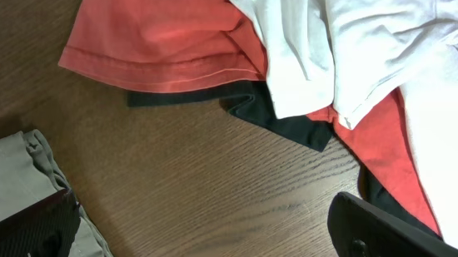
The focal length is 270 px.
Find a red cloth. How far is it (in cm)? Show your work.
Location: (164, 39)
Edge pixels: (75, 24), (251, 24)
Size in the image = 251 - 75 = 176 px
Physical size: about 12.9 cm
Depth = focal length * physical size / size in the image = 270 * 12.9 / 176 = 19.8 cm
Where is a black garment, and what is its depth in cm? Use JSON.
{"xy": [243, 95], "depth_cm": 18.9}
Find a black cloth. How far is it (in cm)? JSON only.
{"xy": [376, 195], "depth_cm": 20.6}
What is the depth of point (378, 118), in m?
0.193
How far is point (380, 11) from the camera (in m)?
0.173
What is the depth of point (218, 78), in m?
0.192
